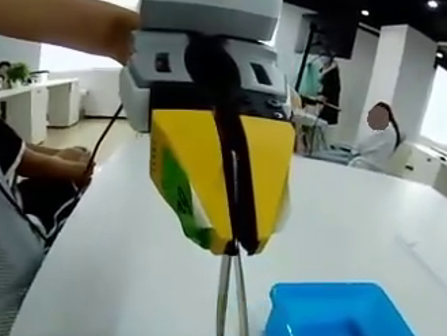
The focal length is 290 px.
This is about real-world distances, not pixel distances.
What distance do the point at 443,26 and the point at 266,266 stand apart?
14.260 feet

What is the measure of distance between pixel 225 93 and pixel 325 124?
253.1 cm

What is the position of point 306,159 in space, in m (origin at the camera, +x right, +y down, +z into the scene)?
(0.266, -0.034, 0.900)

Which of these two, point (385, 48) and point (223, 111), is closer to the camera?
point (223, 111)

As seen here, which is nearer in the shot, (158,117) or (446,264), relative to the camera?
(158,117)

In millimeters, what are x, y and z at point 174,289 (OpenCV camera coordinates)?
(-53, 124, 274)

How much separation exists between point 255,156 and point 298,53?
220.1cm

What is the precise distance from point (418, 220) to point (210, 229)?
71.8 cm

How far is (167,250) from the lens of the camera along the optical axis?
33.8cm

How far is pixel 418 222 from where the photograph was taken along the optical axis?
22.84 inches

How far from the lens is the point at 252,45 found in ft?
0.527

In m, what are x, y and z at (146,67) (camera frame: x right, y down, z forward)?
(-0.034, -0.047, 0.121)

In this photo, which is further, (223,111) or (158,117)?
(223,111)

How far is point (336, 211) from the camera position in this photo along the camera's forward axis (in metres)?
0.536

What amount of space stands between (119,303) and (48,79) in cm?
483.7

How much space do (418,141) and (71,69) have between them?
565.3 cm

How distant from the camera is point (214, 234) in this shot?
0.085 metres

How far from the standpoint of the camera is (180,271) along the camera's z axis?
11.92 inches

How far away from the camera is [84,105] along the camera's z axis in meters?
4.181

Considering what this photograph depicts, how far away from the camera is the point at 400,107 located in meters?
3.565

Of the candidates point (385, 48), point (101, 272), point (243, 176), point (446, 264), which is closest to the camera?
point (243, 176)

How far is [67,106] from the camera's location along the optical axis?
3.628 m

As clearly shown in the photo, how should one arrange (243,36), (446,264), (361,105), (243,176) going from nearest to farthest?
(243,176) < (243,36) < (446,264) < (361,105)
